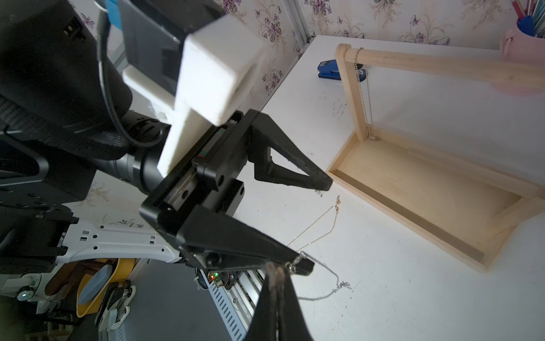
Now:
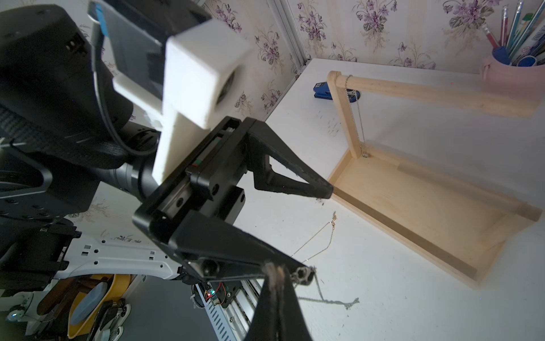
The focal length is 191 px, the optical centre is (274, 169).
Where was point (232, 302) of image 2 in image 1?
[236, 284]
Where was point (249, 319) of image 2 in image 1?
[253, 302]
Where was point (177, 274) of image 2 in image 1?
[179, 258]
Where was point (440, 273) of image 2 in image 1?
[446, 257]
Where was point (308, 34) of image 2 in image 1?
[313, 8]
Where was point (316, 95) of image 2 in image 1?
[320, 75]
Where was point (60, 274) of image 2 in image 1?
[60, 259]
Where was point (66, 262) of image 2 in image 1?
[65, 248]
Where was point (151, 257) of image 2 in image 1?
[151, 242]
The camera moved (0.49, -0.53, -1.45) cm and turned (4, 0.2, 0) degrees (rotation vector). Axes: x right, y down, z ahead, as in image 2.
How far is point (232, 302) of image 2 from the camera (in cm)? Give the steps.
Same point in image 1: (236, 284)
Lens distortion: small, but non-square pixels can throw off triangulation
Depth ≈ 49.5 cm
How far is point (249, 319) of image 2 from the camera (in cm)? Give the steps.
Same point in image 1: (253, 302)
Lens distortion: small, but non-square pixels can throw off triangulation
Depth ≈ 45.7 cm
